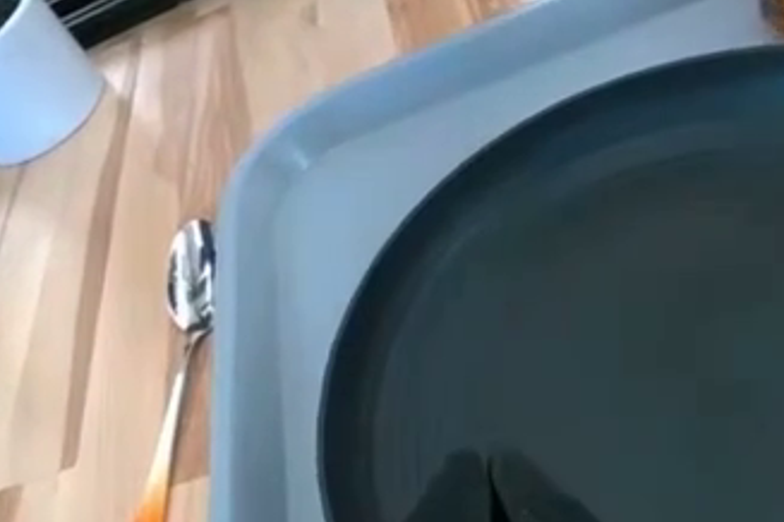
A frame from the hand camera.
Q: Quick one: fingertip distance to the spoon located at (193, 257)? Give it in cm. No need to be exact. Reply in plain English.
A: My estimate: 29 centimetres.
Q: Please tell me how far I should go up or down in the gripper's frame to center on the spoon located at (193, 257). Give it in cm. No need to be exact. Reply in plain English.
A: Move 3 centimetres down.
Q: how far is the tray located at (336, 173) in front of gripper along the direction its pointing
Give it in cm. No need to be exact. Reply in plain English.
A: About 30 centimetres along the axis.
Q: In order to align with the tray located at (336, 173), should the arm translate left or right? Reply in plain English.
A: The answer is left.
